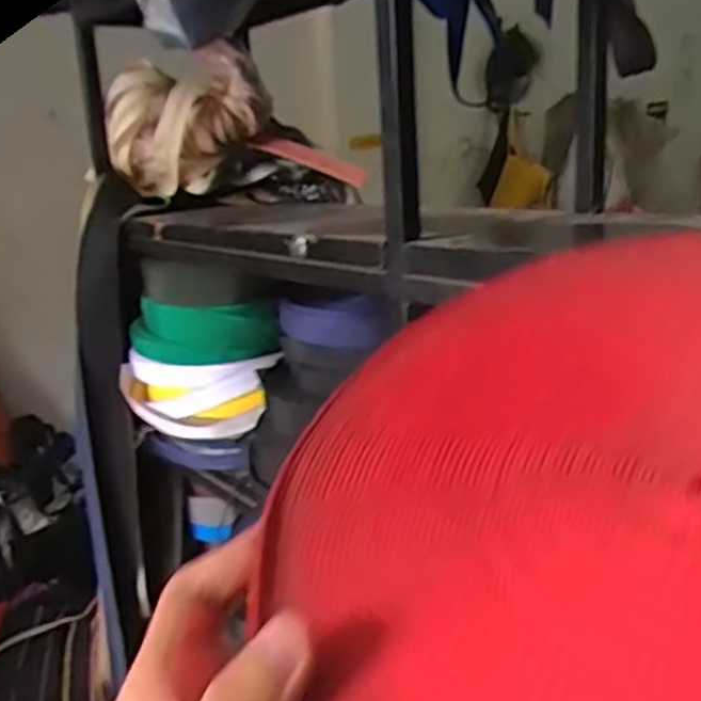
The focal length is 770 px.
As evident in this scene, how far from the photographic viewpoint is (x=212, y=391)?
0.851 m

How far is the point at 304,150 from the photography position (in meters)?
1.005

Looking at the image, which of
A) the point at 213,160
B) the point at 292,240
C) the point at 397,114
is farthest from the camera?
the point at 213,160

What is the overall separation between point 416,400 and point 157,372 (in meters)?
0.680

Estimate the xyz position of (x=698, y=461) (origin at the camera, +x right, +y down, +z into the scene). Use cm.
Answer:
(9.9, 3.2, 22.0)

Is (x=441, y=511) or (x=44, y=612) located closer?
(x=441, y=511)

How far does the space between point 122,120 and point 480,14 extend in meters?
0.434

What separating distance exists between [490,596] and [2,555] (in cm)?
236.4

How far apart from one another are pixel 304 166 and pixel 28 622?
64.91 inches

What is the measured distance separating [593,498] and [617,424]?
0.098 ft

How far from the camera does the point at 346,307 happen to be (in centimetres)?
70.1

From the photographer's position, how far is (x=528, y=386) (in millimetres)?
262

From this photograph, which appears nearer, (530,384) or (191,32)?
(530,384)

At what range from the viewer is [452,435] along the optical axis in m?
0.249

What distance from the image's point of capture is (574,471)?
228 millimetres

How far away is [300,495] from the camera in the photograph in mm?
239

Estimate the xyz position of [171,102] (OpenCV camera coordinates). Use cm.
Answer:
(-20.7, -28.6, 89.5)

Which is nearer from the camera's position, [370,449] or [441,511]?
[441,511]

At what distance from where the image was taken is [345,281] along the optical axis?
679 millimetres

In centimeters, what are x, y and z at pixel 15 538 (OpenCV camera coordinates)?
(-98.1, 55.0, 226.9)

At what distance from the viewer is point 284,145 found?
989 mm

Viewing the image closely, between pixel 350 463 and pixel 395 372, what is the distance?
0.047 metres

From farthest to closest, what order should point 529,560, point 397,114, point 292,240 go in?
1. point 292,240
2. point 397,114
3. point 529,560
